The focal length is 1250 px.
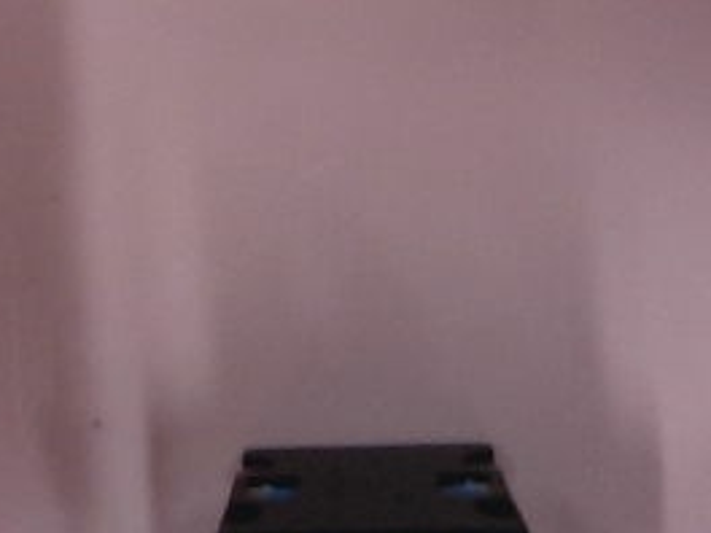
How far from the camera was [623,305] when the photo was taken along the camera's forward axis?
0.159m

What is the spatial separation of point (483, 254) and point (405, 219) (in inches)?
0.42

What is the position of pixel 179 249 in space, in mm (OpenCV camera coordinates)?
(-22, -2, 157)

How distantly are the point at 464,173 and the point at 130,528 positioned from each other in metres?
0.063

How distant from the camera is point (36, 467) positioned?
0.163 metres

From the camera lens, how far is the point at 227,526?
0.142m

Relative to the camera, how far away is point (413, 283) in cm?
15.8

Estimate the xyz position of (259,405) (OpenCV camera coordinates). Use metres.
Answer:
(-0.012, 0.018, 0.162)

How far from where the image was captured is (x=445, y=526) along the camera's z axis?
139 mm

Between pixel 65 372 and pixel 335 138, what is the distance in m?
0.046

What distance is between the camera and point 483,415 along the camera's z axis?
0.162 meters

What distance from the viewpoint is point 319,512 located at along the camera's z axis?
0.471ft

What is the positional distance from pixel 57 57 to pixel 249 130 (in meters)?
0.025

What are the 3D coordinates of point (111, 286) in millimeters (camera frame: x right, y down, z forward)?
(-31, 3, 158)

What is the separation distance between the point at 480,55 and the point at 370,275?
0.101 feet

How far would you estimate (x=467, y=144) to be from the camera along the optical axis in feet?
0.505

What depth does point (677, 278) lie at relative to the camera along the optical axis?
0.158 m

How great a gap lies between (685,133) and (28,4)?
8.2 centimetres
